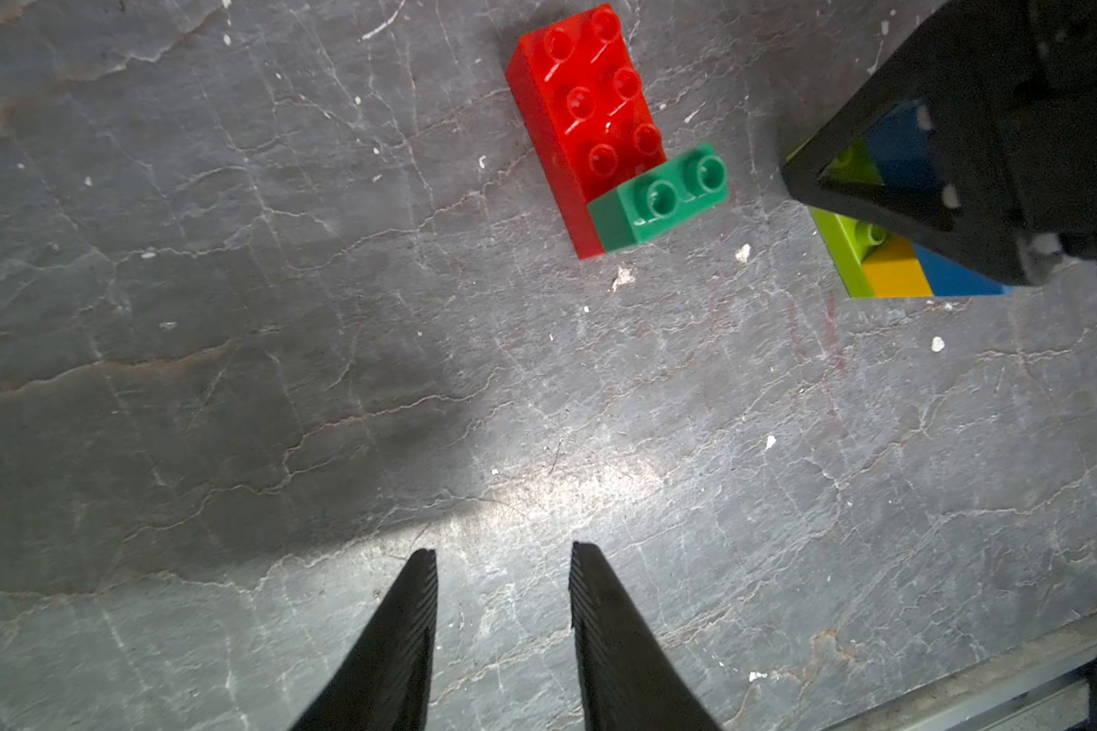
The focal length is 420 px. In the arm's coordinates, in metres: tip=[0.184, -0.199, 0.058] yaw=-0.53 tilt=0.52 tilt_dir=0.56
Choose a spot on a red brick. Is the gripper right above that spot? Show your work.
Red brick: pixel (583, 104)
Going straight down, the gripper lands at: (466, 497)
Gap right in the image ≈ 0.031 m
Gap up in the image ≈ 0.114 m
Image right, in the arm's axes = (cos(yaw), sin(yaw)) = (cos(-0.53), sin(-0.53)) = (0.863, -0.506)
Image up, in the arm's axes = (-sin(yaw), cos(yaw)) = (0.506, 0.863)
Move = gap right × image right + gap up × image up = 0.031 × (0.863, -0.506) + 0.114 × (0.506, 0.863) = (0.084, 0.083) m
Goal = tip + move = (0.184, -0.199) + (0.084, 0.083) = (0.268, -0.116) m
Distance to move = √(0.084² + 0.083²) = 0.118 m
Lined up (within 0.02 m)? 0.118 ≥ 0.02, so no
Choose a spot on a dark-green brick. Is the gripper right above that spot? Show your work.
Dark-green brick: pixel (662, 199)
Going straight down, the gripper lands at: (466, 497)
Gap right in the image ≈ 0.044 m
Gap up in the image ≈ 0.084 m
Image right, in the arm's axes = (cos(yaw), sin(yaw)) = (cos(-0.53), sin(-0.53)) = (0.863, -0.506)
Image up, in the arm's axes = (-sin(yaw), cos(yaw)) = (0.506, 0.863)
Move = gap right × image right + gap up × image up = 0.044 × (0.863, -0.506) + 0.084 × (0.506, 0.863) = (0.080, 0.050) m
Goal = tip + move = (0.184, -0.199) + (0.080, 0.050) = (0.264, -0.149) m
Distance to move = √(0.080² + 0.050²) = 0.094 m
Lined up (within 0.02 m)? 0.094 ≥ 0.02, so no
